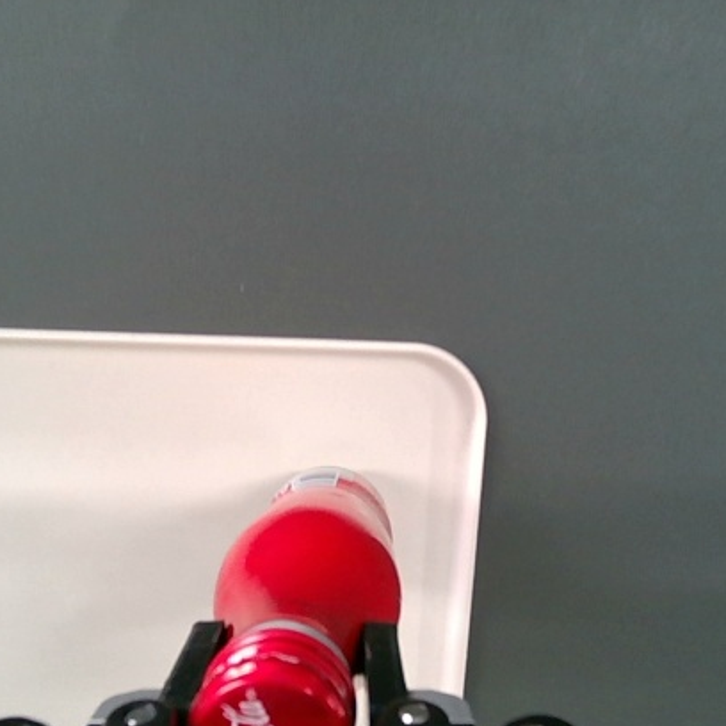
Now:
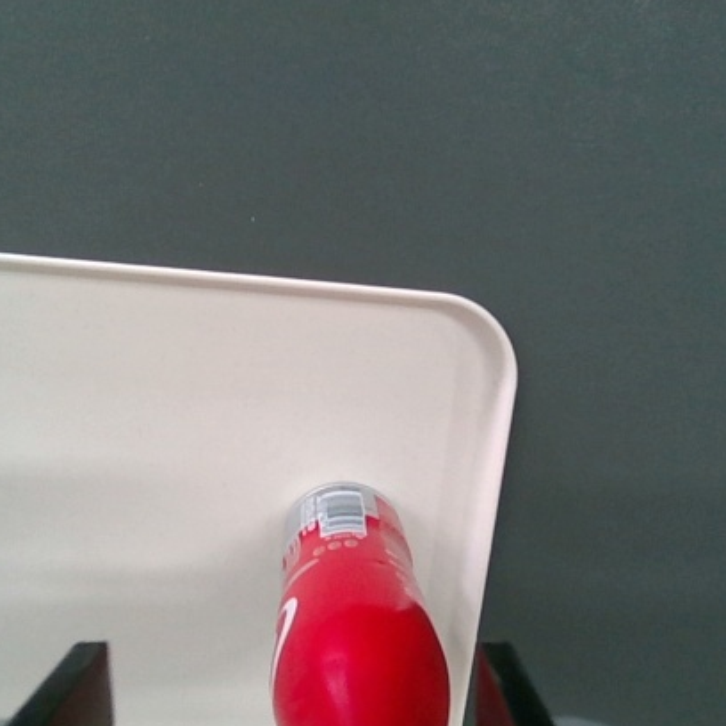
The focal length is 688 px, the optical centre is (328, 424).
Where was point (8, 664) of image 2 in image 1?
[45, 691]
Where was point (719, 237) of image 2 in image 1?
[667, 278]
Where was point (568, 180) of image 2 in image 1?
[522, 236]
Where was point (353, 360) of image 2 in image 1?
[337, 407]
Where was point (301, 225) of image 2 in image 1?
[284, 290]
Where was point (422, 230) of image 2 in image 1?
[392, 288]
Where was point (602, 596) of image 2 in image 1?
[583, 612]
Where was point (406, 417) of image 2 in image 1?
[389, 455]
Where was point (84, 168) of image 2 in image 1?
[92, 253]
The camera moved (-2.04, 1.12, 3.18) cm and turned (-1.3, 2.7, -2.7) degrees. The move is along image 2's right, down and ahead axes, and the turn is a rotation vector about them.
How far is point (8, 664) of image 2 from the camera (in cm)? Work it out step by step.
In image 1: (45, 691)
Lens distortion: small
Without the rotation = (45, 691) rotated by (1.3, -2.7, 2.7) degrees = (-3, 664)
Parallax in x = -3 - 8 = -11 px
Pixels from centre = -3 - 328 = -331 px
Depth = (focal length * move right - pixels from centre * move ahead) / parallax = (688 * (-2.04) - (-331) * 3.18) / (-11) = (-1403.52 - (-1052.58)) / (-11) = -350.94 / (-11) = 31.9 cm
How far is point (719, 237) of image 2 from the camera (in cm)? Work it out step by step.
In image 1: (667, 278)
Lens distortion: small
Without the rotation = (667, 278) rotated by (1.3, -2.7, 2.7) degrees = (636, 280)
Parallax in x = 636 - 719 = -83 px
Pixels from centre = 636 - 328 = 308 px
Depth = (focal length * move right - pixels from centre * move ahead) / parallax = (688 * (-2.04) - 308 * 3.18) / (-83) = (-1403.52 - 979.44) / (-83) = -2382.96 / (-83) = 28.7 cm
